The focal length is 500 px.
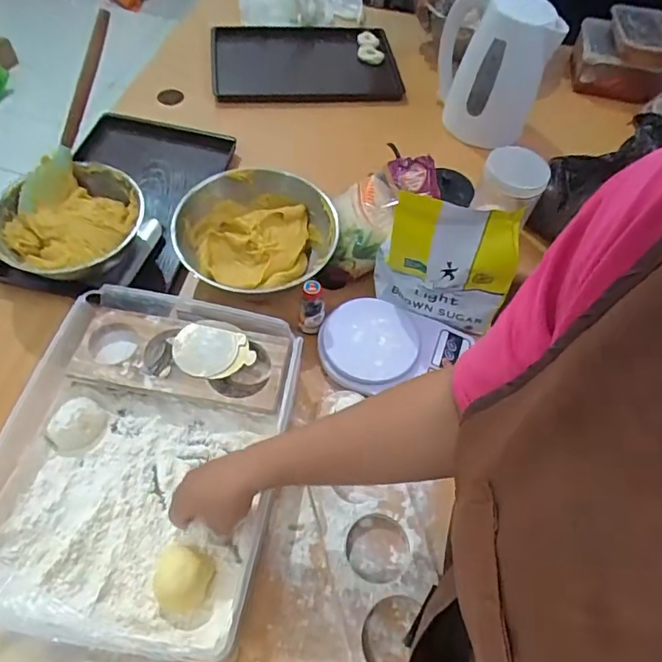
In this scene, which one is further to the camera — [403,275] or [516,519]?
[403,275]

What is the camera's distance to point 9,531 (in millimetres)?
511

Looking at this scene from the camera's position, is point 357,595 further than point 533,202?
No

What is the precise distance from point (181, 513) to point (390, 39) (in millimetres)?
1058

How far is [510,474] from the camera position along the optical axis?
0.801 ft

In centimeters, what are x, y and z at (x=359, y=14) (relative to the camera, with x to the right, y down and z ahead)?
(6.1, -68.3, 107.6)

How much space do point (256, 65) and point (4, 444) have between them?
3.009 ft

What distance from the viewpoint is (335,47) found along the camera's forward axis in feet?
3.356

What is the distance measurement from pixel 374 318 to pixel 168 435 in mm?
297

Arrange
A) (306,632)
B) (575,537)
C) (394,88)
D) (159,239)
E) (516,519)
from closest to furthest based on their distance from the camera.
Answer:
(575,537) < (516,519) < (306,632) < (159,239) < (394,88)

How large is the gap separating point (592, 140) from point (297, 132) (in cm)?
67.7

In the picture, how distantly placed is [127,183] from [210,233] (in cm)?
13.2

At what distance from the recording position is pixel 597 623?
196mm

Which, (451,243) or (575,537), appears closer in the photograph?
(575,537)

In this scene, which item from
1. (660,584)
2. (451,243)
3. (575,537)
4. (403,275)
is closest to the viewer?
(660,584)

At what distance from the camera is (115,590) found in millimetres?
500

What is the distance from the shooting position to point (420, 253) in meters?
0.608

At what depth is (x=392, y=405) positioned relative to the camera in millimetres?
433

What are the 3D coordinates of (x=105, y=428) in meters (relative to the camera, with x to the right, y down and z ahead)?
(-0.266, 0.114, 0.588)

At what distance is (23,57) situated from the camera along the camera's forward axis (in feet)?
7.134

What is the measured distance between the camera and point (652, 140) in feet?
2.383

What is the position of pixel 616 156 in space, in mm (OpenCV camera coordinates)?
(440, -269, 768)

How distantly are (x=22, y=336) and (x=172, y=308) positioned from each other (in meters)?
0.213
